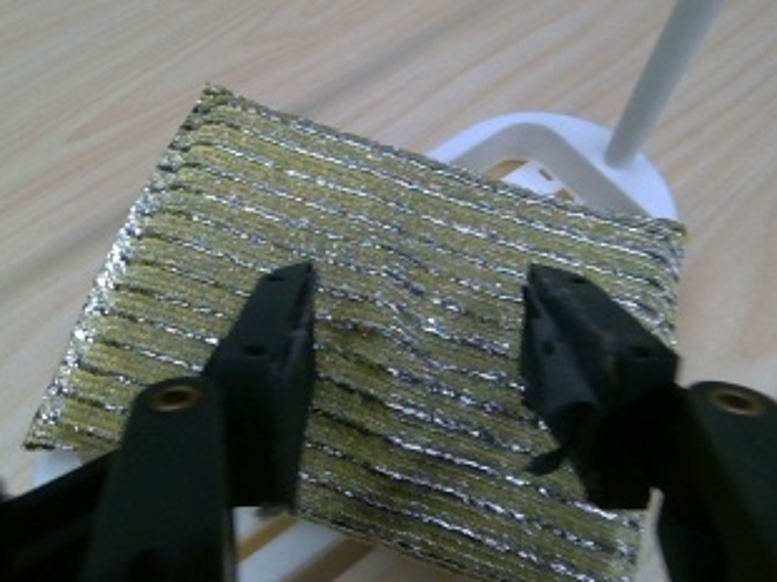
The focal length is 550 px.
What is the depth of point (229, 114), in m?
0.138
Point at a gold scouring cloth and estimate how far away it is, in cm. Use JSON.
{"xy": [274, 191], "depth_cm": 13.1}
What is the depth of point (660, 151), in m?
0.172
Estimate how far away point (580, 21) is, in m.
0.198
